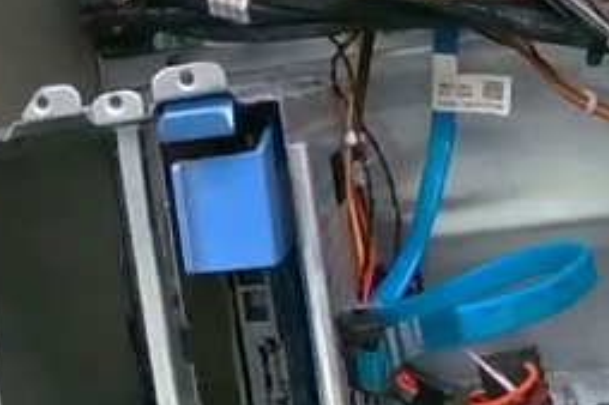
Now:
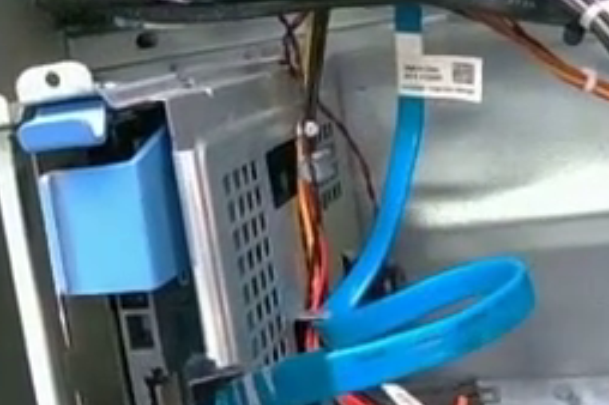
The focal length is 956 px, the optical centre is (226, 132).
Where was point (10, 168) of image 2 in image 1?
[137, 160]
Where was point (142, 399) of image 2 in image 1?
[255, 367]
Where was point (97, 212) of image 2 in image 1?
[222, 197]
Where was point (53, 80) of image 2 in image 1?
[187, 79]
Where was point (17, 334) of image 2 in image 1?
[71, 334]
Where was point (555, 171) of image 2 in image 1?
[553, 184]
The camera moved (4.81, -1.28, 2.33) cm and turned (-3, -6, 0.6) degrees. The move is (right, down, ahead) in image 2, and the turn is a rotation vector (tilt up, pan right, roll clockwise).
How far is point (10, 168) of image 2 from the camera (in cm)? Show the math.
Match in image 1: (137, 160)
Lens distortion: small
Without the rotation = (137, 160) rotated by (3, 6, -0.6) degrees = (237, 110)
Shift in x = 237 - 10 = 227 px
Pixels from centre = 237 - 226 = 11 px
Depth = (focal length × move right - pixels from centre × move ahead) / shift = (956 × 4.81 - 11 × 2.33) / 227 = (4598.36 - 25.63) / 227 = 4572.73 / 227 = 20.1 cm
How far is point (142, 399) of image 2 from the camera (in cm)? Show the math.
Match in image 1: (255, 367)
Lens distortion: small
Without the rotation = (255, 367) rotated by (3, 6, -0.6) degrees = (357, 315)
Shift in x = 357 - 142 = 215 px
Pixels from centre = 357 - 226 = 131 px
Depth = (focal length × move right - pixels from centre × move ahead) / shift = (956 × 4.81 - 131 × 2.33) / 215 = (4598.36 - 305.23) / 215 = 4293.13 / 215 = 20.0 cm
